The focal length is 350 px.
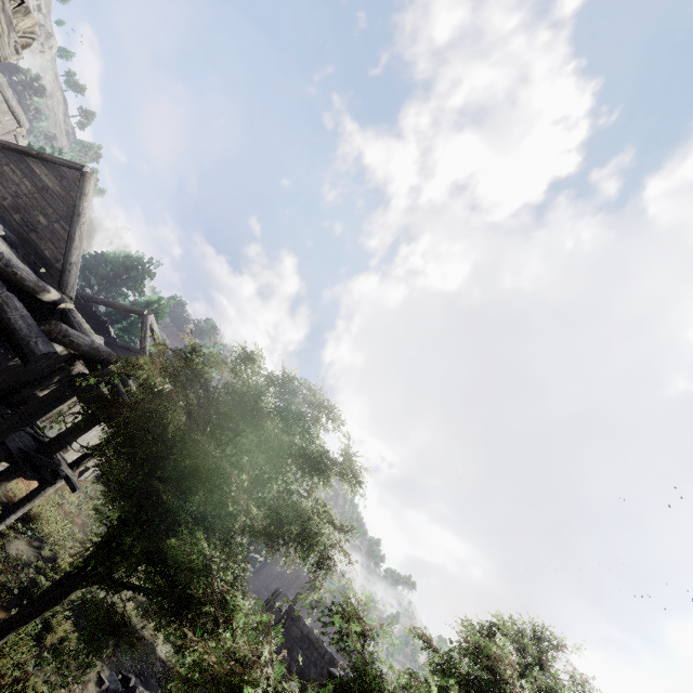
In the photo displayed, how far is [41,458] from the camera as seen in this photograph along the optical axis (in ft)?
29.3

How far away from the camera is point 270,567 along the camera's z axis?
3994 centimetres

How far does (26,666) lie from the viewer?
7984 millimetres

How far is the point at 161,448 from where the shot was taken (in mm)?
7113

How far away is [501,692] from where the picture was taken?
3.61 meters

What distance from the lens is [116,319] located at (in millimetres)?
28844

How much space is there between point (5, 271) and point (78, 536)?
11067mm

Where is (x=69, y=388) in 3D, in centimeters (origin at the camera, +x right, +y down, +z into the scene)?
(-725, 109, 909)

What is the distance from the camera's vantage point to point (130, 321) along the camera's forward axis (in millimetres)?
28891

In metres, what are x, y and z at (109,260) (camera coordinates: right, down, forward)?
(-23.45, -8.53, 34.34)

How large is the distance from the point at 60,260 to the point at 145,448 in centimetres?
724

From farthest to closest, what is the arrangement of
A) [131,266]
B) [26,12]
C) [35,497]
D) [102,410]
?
[131,266] > [35,497] > [102,410] > [26,12]

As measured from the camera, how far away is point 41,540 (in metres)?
11.9

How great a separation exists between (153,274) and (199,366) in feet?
110

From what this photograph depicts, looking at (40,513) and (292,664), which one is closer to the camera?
(40,513)

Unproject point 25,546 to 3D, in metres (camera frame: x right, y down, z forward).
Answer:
(-10.34, 6.44, 11.16)

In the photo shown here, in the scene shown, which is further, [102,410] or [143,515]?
[102,410]

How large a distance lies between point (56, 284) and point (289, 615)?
15.6 metres

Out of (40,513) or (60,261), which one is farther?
(40,513)

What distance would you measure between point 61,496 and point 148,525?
40.8 ft

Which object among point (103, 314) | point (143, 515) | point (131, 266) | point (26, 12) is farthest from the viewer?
point (131, 266)

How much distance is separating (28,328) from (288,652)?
1564cm

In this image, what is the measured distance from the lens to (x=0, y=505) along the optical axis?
11.9 metres
